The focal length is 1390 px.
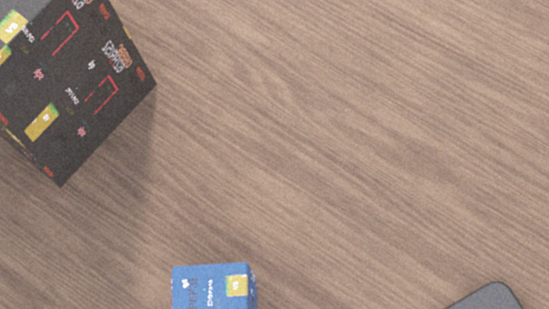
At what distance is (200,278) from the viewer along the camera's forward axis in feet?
2.73

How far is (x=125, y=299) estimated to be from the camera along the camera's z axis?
874mm

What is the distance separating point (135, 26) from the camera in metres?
0.95

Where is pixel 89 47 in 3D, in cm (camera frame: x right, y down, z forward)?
(-11.1, -6.4, 83.0)

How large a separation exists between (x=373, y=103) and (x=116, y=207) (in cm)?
17.9

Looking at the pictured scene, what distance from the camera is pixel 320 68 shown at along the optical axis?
91.2cm

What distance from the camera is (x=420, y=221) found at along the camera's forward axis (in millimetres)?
862

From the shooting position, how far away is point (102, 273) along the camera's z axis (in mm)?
883

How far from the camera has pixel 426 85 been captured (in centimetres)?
89.5

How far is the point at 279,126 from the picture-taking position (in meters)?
0.90

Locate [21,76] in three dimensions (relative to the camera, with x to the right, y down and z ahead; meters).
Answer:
(-0.145, -0.045, 0.792)
